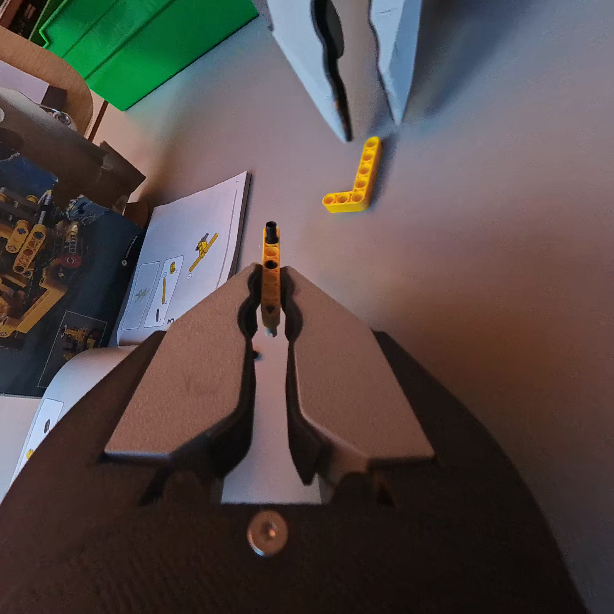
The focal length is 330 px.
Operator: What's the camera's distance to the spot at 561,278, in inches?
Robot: approx. 5.0 in
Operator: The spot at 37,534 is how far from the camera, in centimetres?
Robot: approx. 4.9 cm
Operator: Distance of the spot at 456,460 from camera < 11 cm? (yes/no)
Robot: yes
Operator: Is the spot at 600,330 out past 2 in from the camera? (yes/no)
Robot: yes
